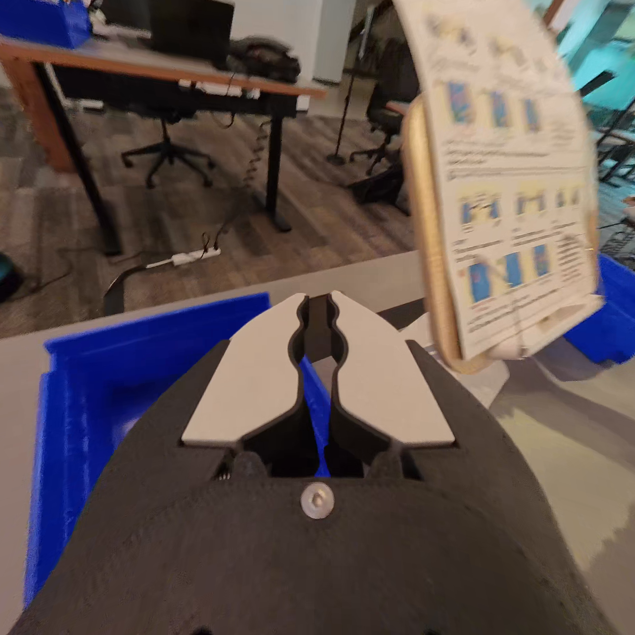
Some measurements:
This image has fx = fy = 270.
The camera sees the spot at <295, 59> at a depth of four feet.
The camera sees the spot at <104, 128> at a depth of eight feet.
The range from the camera to the spot at <376, 186> is eight feet.
The distance from the camera to the spot at <334, 157> is ten feet.
A straight line from the spot at <295, 59> to the spot at <176, 396> would be six feet long.
The distance separating the spot at <494, 217> and the spot at <334, 157> is roughly eleven feet.
